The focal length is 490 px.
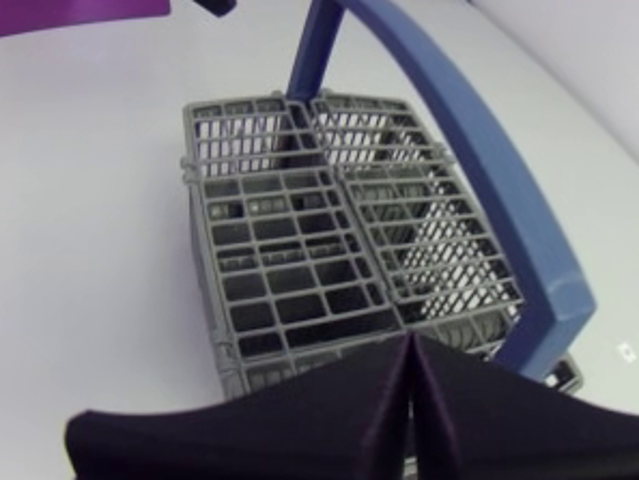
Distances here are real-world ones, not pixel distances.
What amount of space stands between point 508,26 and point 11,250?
2.672 ft

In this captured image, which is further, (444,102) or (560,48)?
(560,48)

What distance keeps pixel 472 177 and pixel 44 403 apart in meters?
0.280

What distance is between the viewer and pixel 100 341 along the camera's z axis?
296mm

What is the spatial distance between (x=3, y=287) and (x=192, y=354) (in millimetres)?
155

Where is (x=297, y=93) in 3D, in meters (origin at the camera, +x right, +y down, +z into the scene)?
(-0.015, -0.087, 0.286)

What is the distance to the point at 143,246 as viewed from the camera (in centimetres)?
35.0

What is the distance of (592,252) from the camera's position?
43.0 cm

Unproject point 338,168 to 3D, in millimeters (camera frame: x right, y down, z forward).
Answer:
(10, -37, 252)

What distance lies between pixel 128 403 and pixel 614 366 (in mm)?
366

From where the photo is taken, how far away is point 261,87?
506 millimetres

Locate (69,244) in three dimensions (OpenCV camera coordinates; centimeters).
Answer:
(-19.1, 0.5, 33.8)

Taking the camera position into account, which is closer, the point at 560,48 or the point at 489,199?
the point at 489,199

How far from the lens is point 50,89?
0.448 m

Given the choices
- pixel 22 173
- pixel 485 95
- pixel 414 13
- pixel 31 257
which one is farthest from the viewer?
pixel 414 13

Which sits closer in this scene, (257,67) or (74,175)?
(74,175)

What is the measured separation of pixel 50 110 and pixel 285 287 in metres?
0.374

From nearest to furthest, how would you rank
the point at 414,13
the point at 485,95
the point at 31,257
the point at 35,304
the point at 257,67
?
the point at 35,304 → the point at 31,257 → the point at 257,67 → the point at 485,95 → the point at 414,13

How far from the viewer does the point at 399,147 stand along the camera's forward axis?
0.283m

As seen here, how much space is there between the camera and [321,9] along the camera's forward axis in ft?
0.768

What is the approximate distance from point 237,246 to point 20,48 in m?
0.500

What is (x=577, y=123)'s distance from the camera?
23.47 inches

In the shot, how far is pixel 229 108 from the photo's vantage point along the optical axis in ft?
0.915
